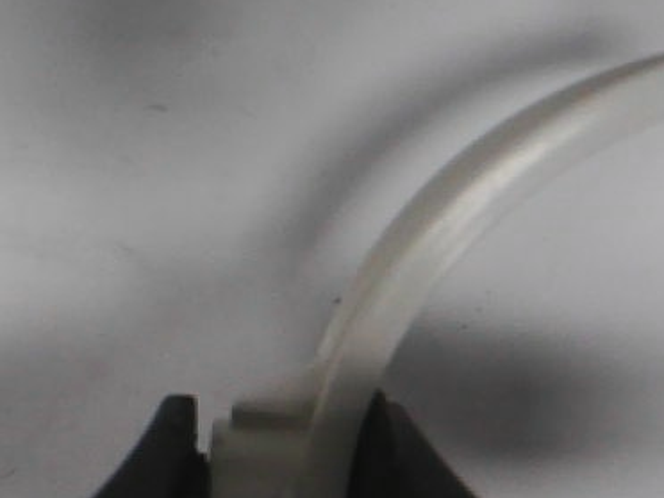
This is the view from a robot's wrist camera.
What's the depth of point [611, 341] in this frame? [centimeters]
Around 17.0 centimeters.

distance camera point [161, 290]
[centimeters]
Around 14.8 centimeters.

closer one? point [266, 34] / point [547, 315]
Point [266, 34].

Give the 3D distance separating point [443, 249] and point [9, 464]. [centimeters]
Around 8.6 centimeters.

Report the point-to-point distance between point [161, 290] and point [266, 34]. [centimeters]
Around 4.6 centimeters.

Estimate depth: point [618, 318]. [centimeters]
Around 16.9 centimeters.

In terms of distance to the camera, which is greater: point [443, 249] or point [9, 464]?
Point [9, 464].

